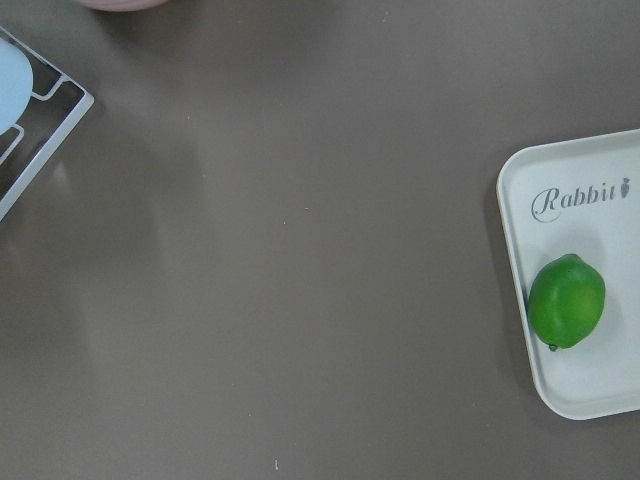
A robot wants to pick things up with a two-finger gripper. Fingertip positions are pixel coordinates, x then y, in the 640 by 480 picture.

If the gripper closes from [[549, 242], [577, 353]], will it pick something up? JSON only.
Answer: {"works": true}

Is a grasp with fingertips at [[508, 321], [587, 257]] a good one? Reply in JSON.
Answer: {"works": true}

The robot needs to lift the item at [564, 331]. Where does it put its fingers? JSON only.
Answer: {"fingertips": [[553, 359], [556, 244]]}

